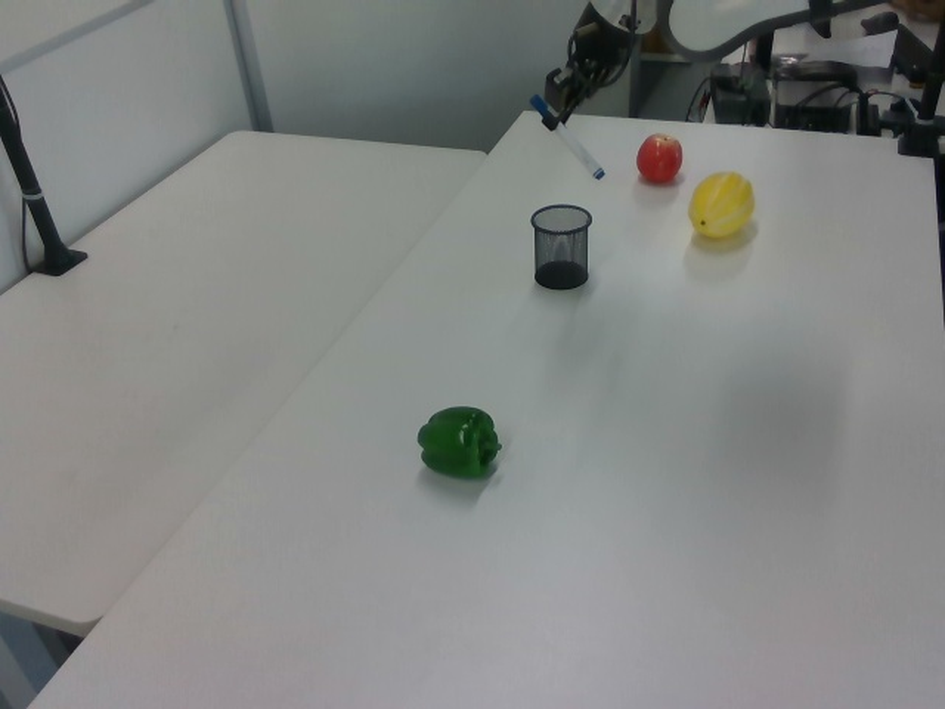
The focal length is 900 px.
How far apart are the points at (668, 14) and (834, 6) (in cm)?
15.9
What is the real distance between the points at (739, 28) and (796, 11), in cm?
5.5
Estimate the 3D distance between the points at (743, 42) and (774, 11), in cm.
4.3
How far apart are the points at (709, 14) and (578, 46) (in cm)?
22.3
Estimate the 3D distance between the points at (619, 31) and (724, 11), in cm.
19.1
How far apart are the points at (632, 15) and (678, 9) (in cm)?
12.6
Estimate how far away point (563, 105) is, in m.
1.145
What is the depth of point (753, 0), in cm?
88.0
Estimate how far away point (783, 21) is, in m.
0.885
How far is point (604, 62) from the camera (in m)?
1.084
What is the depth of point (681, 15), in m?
0.907
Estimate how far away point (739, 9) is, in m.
0.887
